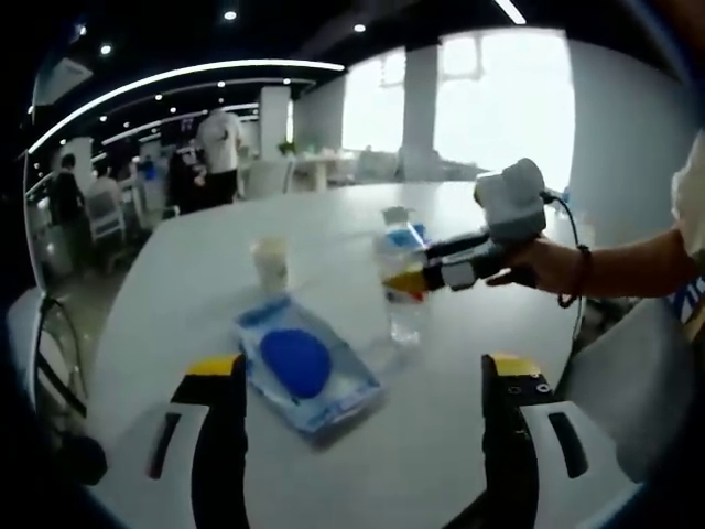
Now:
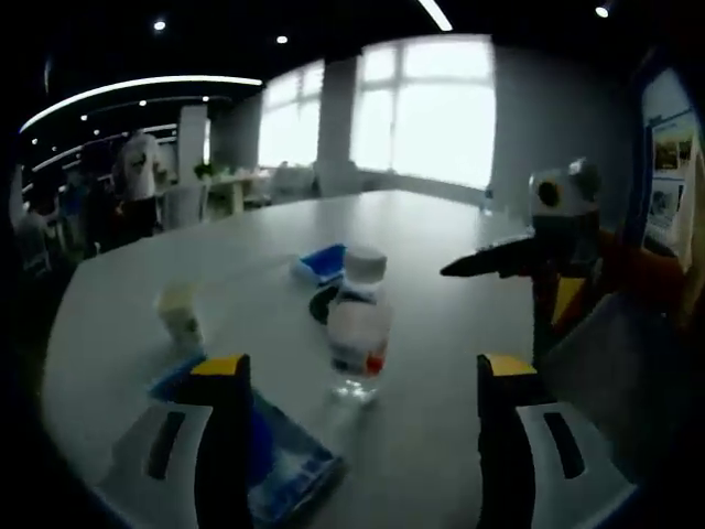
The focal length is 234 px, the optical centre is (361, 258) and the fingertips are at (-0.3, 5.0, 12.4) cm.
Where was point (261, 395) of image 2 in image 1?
[333, 330]
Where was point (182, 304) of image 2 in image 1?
[277, 251]
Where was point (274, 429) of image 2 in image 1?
[336, 358]
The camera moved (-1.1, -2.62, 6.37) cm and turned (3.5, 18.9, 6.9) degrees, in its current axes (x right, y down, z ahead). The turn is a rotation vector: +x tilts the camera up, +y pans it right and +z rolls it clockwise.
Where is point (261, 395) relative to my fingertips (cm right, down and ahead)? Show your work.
Same point in image 1: (333, 330)
Lens distortion: too large to triangulate
Depth by eye ≈ 20.0 cm
Right of the camera ≈ -10.6 cm
Down from the camera ≈ 14.4 cm
From the fingertips = (right, down, depth) − fingertips = (-10.6, 14.4, 20.0) − (-0.3, 5.0, 12.4) = (-10.3, 9.4, 7.6) cm
Is that point where the fingertips would close? no
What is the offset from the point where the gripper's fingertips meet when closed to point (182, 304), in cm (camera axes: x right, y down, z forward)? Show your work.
Same point in image 1: (277, 251)
Lens distortion: too large to triangulate
Depth by eye ≈ 22.8 cm
Right of the camera ≈ -22.7 cm
Down from the camera ≈ 5.8 cm
From the fingertips = (right, down, depth) − fingertips = (-22.7, 5.8, 22.8) − (-0.3, 5.0, 12.4) = (-22.4, 0.8, 10.4) cm
Is that point where the fingertips would close? no
